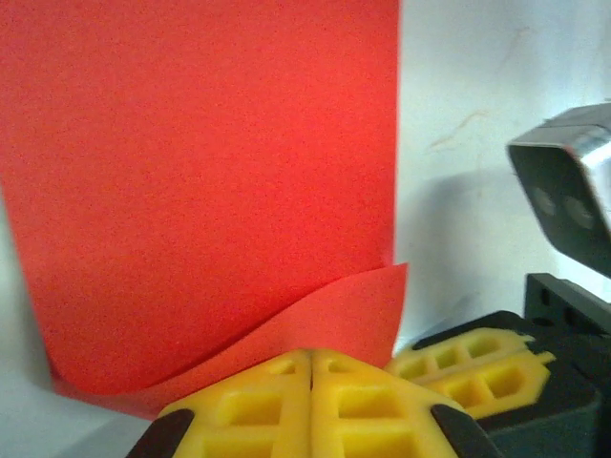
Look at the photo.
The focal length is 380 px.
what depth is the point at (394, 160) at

Approximately 12.4 centimeters.

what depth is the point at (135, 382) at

Approximately 7.7 centimeters.

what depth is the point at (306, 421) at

Approximately 6.0 centimeters.

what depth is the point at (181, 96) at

Approximately 7.7 centimeters.

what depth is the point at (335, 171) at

Approximately 10.7 centimeters.

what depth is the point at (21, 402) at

Approximately 6.7 centimeters.

